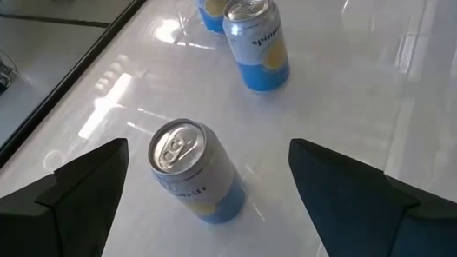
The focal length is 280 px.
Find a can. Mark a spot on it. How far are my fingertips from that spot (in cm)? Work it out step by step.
Where the fingertips would meet: pixel (213, 152), depth ≈ 11.0 cm
Can: pixel (194, 172), depth ≈ 22.3 cm
Ahead = object depth - fingertip depth = 22.3 - 11.0 = 11.3 cm
Right of the fingertips ≈ -0.5 cm
Down from the fingertips ≈ 3.6 cm
Distance = √(ahead² + right² + down²) = √(11.3² + (-0.5)² + 3.6²) = 11.9 cm
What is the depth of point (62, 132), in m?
0.516
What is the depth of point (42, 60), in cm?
261.5
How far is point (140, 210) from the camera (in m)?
0.356
